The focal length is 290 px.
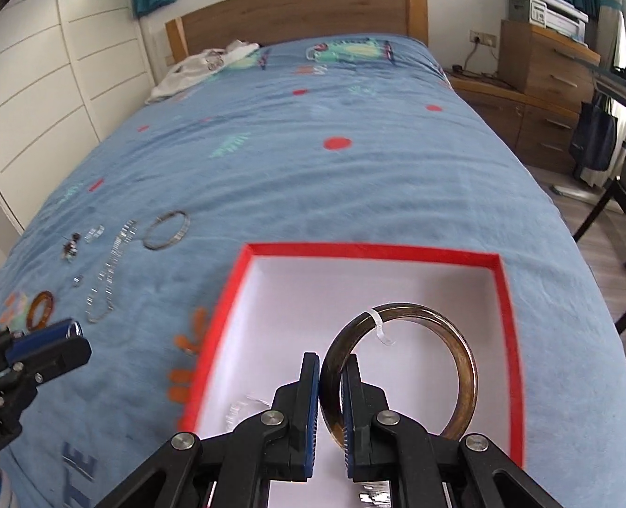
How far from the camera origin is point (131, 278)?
0.938ft

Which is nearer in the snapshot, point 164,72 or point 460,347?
point 460,347

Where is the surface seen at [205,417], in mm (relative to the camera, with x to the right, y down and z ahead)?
(-76, 110, 166)

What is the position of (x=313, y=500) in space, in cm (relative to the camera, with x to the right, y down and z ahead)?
(-0.2, 15.4, 13.2)

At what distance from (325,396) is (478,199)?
29.4 centimetres

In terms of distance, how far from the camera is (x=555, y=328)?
17.4 cm

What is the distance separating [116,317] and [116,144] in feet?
2.636

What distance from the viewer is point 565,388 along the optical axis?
0.138 metres

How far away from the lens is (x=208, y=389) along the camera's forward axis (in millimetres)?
173

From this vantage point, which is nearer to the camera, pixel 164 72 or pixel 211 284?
pixel 211 284

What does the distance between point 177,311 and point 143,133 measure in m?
0.776

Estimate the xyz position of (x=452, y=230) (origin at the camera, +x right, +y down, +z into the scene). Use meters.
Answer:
(0.138, -0.026, 0.262)

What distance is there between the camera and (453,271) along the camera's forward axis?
0.206 meters

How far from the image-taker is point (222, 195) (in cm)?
36.7

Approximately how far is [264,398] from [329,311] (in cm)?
8.5

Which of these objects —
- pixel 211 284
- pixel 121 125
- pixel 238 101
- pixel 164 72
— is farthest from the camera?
pixel 164 72

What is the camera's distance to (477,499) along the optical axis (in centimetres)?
3.9

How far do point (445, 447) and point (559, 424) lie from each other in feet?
0.541

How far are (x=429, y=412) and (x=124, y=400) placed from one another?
0.811ft

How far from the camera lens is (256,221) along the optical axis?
1.042ft

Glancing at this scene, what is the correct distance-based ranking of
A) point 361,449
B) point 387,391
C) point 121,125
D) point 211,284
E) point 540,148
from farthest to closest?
point 540,148
point 121,125
point 211,284
point 387,391
point 361,449

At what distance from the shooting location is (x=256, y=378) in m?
0.197
